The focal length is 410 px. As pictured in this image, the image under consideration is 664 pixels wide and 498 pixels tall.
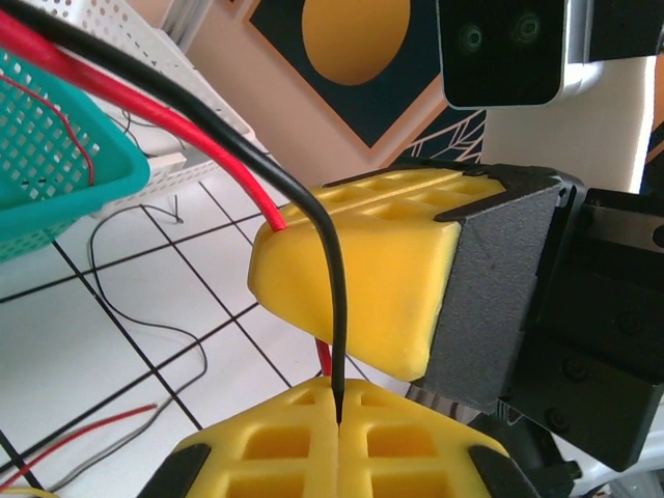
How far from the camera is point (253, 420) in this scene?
0.072 m

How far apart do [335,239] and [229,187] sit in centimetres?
50.1

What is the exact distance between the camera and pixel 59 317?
0.989 feet

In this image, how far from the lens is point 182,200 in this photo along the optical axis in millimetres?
468

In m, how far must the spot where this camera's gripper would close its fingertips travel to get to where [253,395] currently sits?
0.298

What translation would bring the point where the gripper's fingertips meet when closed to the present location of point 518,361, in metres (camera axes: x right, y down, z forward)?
(0.051, -0.004, 0.019)

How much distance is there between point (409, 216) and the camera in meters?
0.090

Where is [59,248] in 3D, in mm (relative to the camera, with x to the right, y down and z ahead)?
(-223, -2, 335)

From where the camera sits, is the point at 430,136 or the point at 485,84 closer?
the point at 485,84

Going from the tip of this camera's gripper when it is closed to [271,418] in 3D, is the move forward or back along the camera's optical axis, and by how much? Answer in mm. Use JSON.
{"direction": "back", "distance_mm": 21}

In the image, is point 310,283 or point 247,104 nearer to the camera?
point 310,283

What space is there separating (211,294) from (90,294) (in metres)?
0.111

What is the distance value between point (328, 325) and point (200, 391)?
0.294 meters

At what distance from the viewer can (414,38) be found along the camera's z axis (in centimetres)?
60.3

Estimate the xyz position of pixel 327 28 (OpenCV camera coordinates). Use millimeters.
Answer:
(-4, -355, 649)

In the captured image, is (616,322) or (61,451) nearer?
(616,322)

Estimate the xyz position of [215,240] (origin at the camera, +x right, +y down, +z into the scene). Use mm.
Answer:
(-129, -13, 463)

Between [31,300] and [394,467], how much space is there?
12.90 inches

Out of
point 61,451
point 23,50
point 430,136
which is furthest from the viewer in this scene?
point 430,136

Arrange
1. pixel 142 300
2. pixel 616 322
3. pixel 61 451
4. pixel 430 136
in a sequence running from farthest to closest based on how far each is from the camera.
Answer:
pixel 430 136 > pixel 142 300 > pixel 61 451 > pixel 616 322

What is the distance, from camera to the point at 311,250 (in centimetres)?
8.0

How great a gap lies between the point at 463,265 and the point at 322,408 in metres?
0.039

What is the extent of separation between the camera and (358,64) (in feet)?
2.117

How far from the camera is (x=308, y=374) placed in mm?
427

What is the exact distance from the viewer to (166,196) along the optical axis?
0.454 meters

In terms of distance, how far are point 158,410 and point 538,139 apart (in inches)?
12.02

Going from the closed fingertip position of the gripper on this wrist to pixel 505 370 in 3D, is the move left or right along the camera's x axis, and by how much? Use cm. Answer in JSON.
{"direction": "right", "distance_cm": 4.3}
